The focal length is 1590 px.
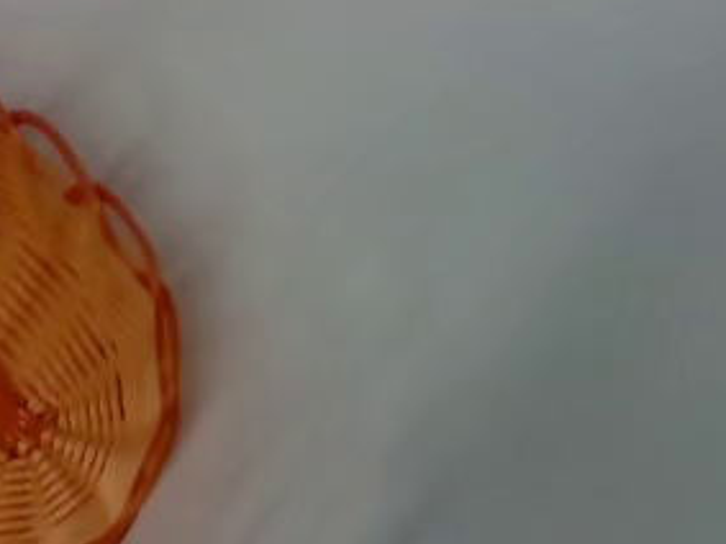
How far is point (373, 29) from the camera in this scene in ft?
1.141

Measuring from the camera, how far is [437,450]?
334mm

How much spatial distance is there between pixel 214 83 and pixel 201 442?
0.259 ft

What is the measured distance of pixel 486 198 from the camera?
340 mm

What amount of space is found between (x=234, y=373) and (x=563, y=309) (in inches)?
2.76

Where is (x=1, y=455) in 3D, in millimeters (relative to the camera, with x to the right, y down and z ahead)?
(-73, 37, 319)

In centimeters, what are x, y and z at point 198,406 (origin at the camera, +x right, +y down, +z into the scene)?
(-3.5, 2.9, 33.9)

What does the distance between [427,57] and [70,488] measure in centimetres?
11.9

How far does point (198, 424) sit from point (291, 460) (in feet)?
0.070

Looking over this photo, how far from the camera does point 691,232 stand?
1.101ft

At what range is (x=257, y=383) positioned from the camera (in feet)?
1.113

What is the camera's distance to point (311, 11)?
0.350 m

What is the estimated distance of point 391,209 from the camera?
1.121 ft

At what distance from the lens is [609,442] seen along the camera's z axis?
33.1 centimetres

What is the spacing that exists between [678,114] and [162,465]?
5.13 inches

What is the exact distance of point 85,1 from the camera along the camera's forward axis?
355mm

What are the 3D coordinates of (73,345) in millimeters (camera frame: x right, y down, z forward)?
(-60, 15, 325)
